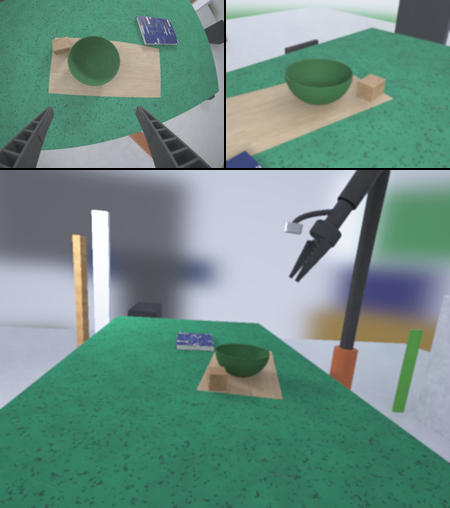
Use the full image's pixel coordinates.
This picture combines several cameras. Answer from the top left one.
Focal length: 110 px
How far forward until the jaws are level with the block at (61, 45)?
Answer:
0.274 m.
What is the projected distance from the fingertips to the bowl at (93, 61) along the approach direction?
Answer:
0.294 m.
Which way should the end effector shift to line up with the block at (61, 45), left or right?
Answer:
Left.
up or down in the cam view to aim at the block at (61, 45)
Answer:
Up.
